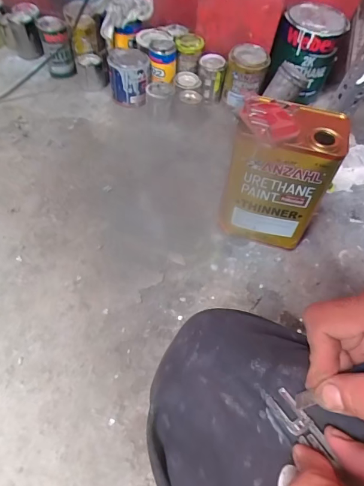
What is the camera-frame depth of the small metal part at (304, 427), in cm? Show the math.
Opposite edges: (263, 391), (337, 465)
Real size across the line of sight ≈ 6.5 cm
Size in pixels = √((337 − 263)² + (465 − 391)²) = 105 px
Focal length ≈ 350 px
Depth = focal length × real size ÷ size in pixels = 350 × 6.5 ÷ 105 = 21.7 cm
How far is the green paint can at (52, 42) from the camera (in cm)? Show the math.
Opposite edges: (48, 15), (66, 77)
Real size across the line of sight ≈ 18.5 cm
Size in pixels = √((66 − 48)² + (77 − 15)²) = 65 px
Depth = focal length × real size ÷ size in pixels = 350 × 18.5 ÷ 65 = 99.6 cm
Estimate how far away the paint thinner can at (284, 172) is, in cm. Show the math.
Opposite edges: (297, 103), (266, 245)
Real size across the line of sight ≈ 26.4 cm
Size in pixels = √((297 − 266)² + (245 − 103)²) = 145 px
Depth = focal length × real size ÷ size in pixels = 350 × 26.4 ÷ 145 = 63.7 cm
